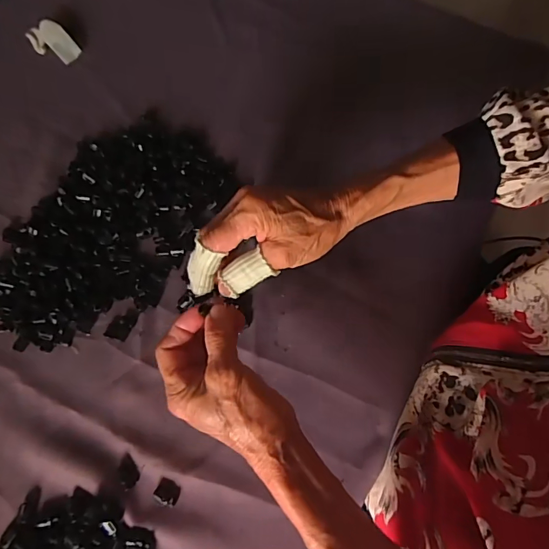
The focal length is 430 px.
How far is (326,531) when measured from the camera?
26.6 cm

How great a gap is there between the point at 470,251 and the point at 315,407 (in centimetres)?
21.5

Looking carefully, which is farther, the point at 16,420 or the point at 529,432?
the point at 16,420

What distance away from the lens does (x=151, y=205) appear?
0.440 metres

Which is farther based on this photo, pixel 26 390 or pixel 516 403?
pixel 26 390

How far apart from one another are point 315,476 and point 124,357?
0.715 ft

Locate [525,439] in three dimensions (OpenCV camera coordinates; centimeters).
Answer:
(16.3, 10.7, 27.0)

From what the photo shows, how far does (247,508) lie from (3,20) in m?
0.613

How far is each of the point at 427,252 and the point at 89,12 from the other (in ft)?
1.619

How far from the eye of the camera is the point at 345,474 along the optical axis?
14.43 inches

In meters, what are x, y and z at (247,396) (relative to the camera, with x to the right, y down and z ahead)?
(-0.018, 0.081, 0.282)

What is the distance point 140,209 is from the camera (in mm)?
439

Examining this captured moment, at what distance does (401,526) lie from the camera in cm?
32.8

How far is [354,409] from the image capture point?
1.255 feet

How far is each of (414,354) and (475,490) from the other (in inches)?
6.43

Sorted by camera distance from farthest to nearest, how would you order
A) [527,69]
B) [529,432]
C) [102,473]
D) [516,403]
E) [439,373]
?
1. [527,69]
2. [102,473]
3. [439,373]
4. [516,403]
5. [529,432]

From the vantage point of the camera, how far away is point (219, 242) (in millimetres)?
294

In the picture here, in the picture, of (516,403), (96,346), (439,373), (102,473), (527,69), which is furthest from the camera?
(527,69)

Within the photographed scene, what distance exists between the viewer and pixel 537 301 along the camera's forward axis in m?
0.323

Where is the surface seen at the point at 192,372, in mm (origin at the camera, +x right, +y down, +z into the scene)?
(-58, 70, 303)

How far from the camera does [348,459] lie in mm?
369

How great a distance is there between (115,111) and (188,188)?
0.136 m

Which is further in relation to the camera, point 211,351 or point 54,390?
point 54,390
